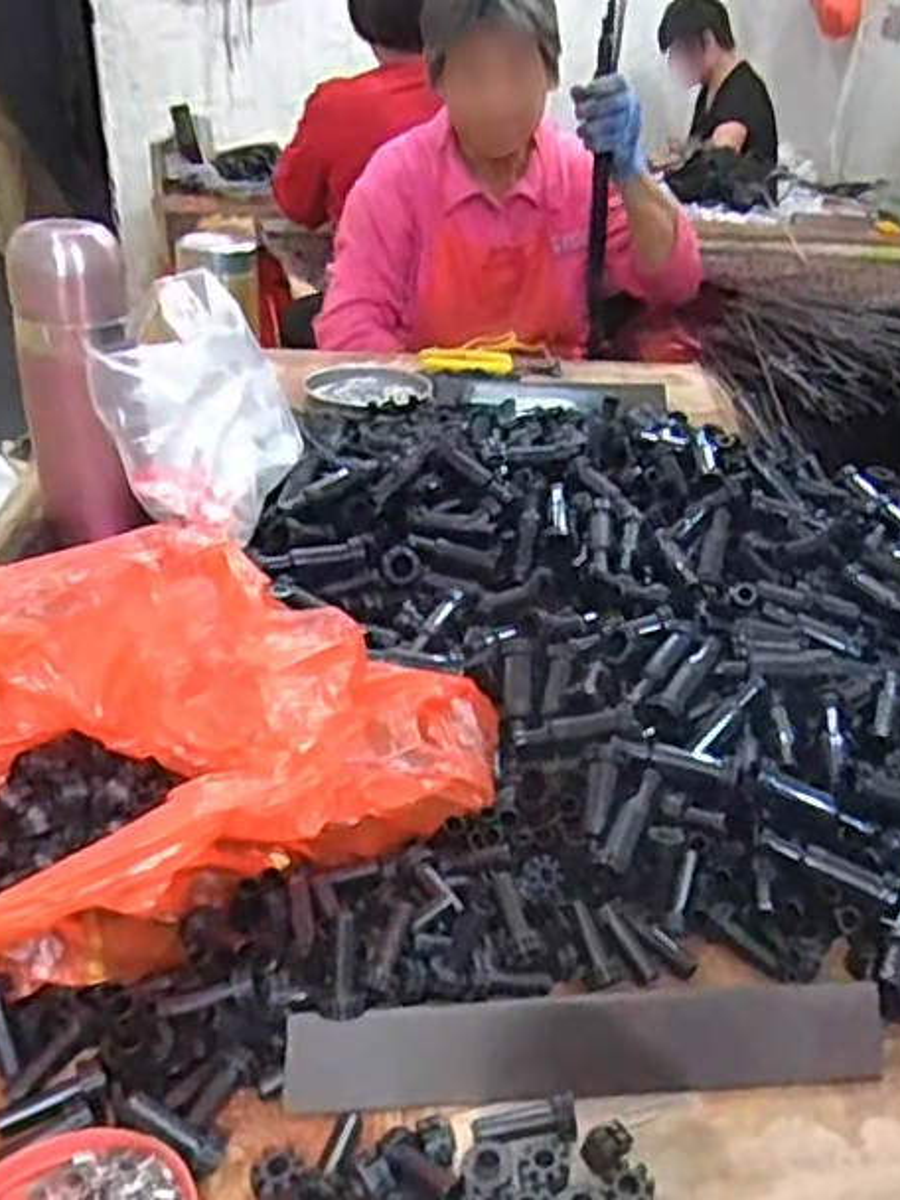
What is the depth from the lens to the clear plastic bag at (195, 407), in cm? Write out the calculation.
Edges: (154, 291), (258, 524)
Actual span across the view ≈ 16.5 cm
Span in the image = √((258 − 154)² + (524 − 291)²) = 255 px
Focal length ≈ 1100 px
Distance from the camera = focal length × actual span / span in the image = 1100 × 16.5 / 255 = 71.2 cm
